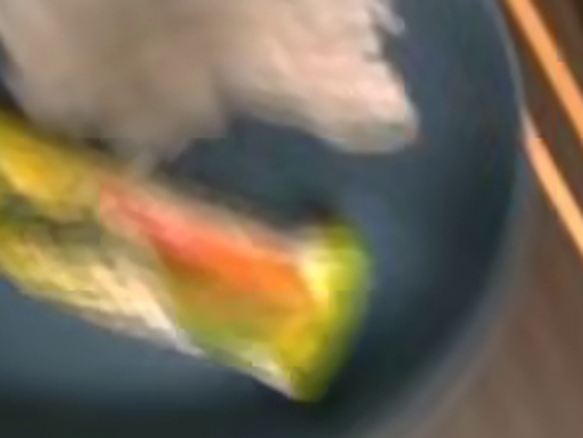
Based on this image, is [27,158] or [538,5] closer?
[27,158]

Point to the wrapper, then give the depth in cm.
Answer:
(132, 243), 24.0 cm

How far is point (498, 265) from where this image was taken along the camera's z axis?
213mm

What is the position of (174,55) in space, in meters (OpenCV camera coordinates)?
(-0.034, -0.048, 0.241)

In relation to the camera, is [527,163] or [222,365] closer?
[527,163]

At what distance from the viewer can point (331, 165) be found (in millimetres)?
255

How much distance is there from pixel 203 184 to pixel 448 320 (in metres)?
0.09

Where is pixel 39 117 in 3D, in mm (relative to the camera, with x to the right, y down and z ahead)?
(-73, -29, 244)

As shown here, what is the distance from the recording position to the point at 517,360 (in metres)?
0.25

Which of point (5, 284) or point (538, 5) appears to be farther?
point (538, 5)

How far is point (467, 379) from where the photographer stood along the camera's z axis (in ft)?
0.83

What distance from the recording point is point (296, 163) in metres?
0.26

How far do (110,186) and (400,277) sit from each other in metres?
0.09

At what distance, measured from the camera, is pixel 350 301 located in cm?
23.9

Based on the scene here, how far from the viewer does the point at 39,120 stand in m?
0.24

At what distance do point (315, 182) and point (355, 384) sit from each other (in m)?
0.07

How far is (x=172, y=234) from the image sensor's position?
9.44 inches
